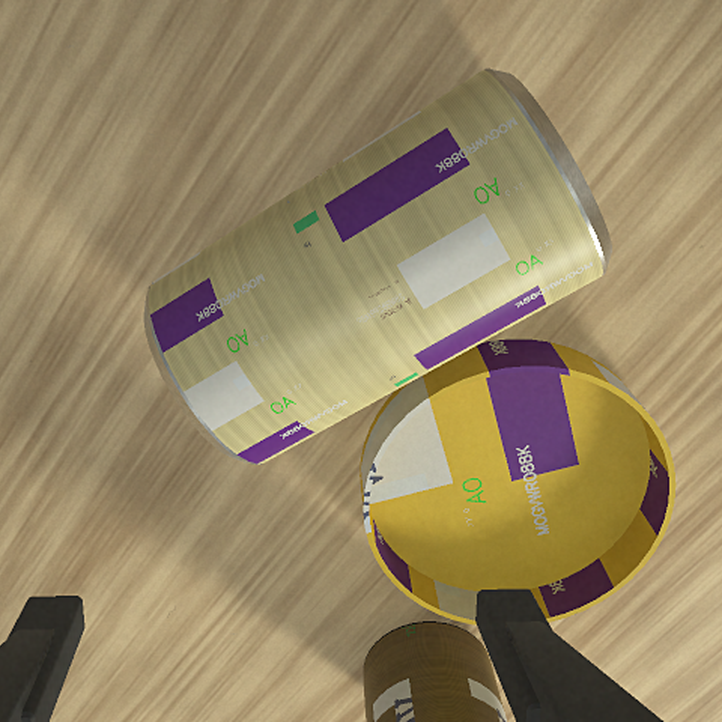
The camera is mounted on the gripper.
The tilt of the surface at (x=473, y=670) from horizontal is 90 deg.
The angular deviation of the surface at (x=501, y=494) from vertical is 90 deg.
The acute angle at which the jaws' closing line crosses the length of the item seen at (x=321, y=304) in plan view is 33 deg.
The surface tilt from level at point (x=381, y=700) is 90 deg.
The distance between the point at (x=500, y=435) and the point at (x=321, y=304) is 112 millimetres.
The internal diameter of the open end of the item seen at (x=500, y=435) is 103 millimetres.
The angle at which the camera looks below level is 66 deg.
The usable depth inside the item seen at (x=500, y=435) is 17 millimetres.
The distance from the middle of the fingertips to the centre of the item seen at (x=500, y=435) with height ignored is 101 millimetres.
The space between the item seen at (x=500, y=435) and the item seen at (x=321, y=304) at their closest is 17 millimetres.
